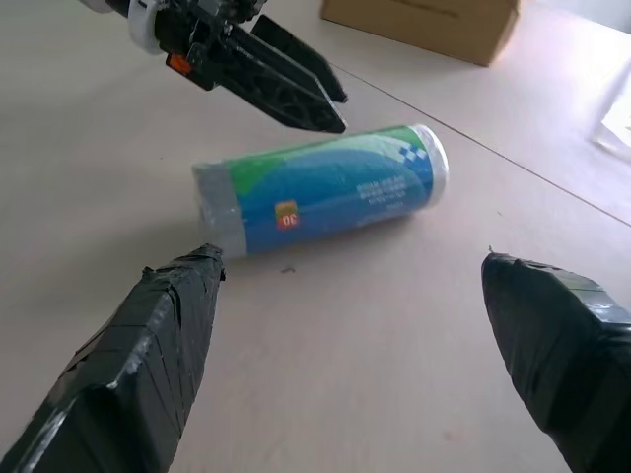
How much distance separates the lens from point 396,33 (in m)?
0.43

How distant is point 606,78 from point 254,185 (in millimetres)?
436

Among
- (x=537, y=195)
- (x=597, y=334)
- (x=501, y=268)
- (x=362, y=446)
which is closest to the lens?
(x=597, y=334)

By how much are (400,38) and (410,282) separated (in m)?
0.32

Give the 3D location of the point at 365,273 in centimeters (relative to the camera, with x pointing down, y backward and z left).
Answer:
(2.3, -24.3, -3.4)

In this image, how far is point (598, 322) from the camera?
0.06m

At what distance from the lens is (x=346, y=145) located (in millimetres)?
231

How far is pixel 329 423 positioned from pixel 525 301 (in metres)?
0.13

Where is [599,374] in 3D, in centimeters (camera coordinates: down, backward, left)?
(2.2, -6.2, -4.6)

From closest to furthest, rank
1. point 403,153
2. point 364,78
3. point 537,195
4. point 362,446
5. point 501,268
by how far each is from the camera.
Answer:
point 501,268 < point 362,446 < point 403,153 < point 537,195 < point 364,78

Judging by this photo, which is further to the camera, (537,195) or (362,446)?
(537,195)

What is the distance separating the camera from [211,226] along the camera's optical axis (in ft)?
0.69

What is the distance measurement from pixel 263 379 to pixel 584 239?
0.24 meters

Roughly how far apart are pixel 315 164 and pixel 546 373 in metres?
0.17

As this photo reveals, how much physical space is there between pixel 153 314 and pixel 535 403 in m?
0.07

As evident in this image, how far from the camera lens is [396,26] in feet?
1.41

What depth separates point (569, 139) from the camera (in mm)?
345

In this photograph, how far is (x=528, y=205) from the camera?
0.29 metres

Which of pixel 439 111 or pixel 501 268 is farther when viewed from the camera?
pixel 439 111

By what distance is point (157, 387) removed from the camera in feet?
0.21

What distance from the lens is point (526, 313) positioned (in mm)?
80

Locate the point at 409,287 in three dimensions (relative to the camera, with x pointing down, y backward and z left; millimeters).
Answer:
(31, -239, -61)

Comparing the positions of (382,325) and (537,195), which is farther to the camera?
(537,195)
